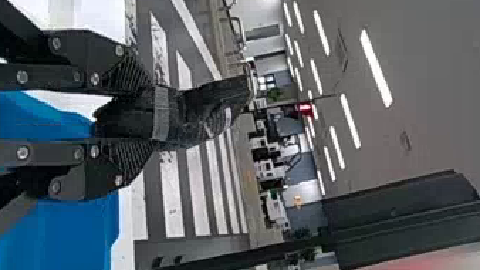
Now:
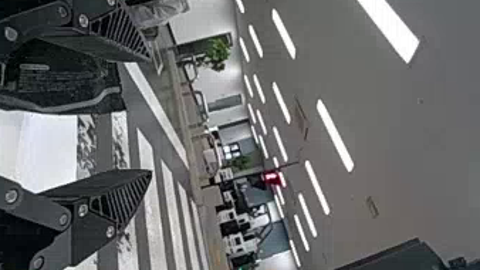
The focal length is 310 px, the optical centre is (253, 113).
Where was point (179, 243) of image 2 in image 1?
[214, 162]
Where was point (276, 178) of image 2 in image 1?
[309, 110]
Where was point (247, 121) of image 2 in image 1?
[284, 52]
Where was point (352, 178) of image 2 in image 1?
[389, 113]
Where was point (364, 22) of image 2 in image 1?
out of view
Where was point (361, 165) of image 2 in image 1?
[400, 101]
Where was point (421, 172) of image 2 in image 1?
[466, 110]
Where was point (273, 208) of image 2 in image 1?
[303, 139]
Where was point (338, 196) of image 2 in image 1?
[371, 131]
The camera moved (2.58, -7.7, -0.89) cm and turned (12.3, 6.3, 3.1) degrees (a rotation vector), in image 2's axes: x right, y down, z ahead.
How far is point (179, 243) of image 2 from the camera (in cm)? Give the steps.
Same point in image 1: (214, 162)
Lens distortion: small
Without the rotation = (214, 162) rotated by (-12.3, -6.3, -3.1) degrees = (180, 239)
Parallax in y = 239 - 243 = -4 px, too small to triangulate
Estimated depth ≈ 424.9 cm
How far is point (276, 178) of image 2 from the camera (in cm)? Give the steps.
Same point in image 1: (309, 110)
Lens distortion: small
Without the rotation = (309, 110) rotated by (-12.3, -6.3, -3.1) degrees = (277, 175)
Parallax in y = 175 - 178 = -3 px, too small to triangulate
Estimated depth ≈ 791.7 cm
